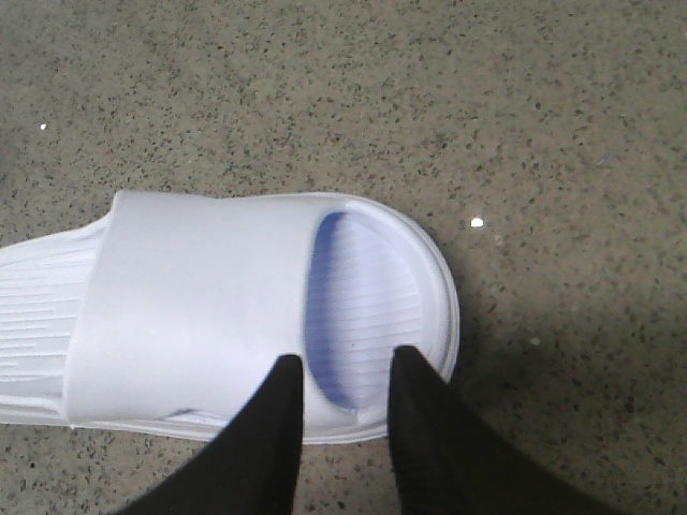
**camera-to-surface at <309, 160> minus camera-to-surface at <386, 249>?**
Roughly 5.5 cm.

**camera-to-surface at <420, 52> minus camera-to-surface at <506, 153>?**
Roughly 3.8 cm.

**camera-to-surface at <157, 181> minus camera-to-surface at <179, 278>?**
Roughly 9.5 cm.

**does the surface at <570, 400> exceed 9.1 cm in distance from the camera**
Yep

